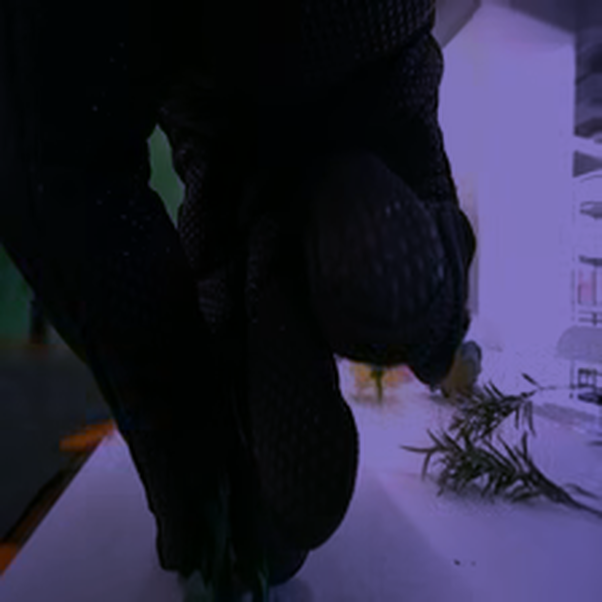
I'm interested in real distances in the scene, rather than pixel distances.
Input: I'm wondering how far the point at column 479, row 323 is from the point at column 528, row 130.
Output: 1.08 m
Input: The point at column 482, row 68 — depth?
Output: 2.66 m
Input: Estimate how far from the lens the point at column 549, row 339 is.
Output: 2.75 m
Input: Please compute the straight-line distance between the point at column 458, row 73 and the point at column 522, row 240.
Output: 1.06 m
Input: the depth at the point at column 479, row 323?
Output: 2.66 m
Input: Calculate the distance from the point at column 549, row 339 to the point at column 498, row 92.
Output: 1.35 m
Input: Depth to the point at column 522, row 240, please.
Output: 2.71 m
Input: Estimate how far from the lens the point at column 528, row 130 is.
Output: 2.70 m
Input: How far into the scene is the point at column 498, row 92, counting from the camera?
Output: 2.66 m
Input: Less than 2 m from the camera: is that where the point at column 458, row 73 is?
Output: no
